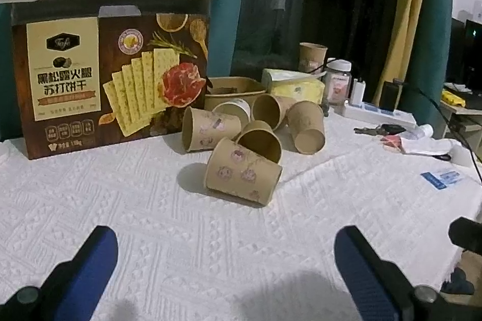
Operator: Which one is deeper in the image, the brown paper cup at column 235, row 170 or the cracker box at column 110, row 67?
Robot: cracker box
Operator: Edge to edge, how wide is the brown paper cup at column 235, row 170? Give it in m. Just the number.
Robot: 0.059
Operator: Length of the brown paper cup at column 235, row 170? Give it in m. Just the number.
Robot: 0.086
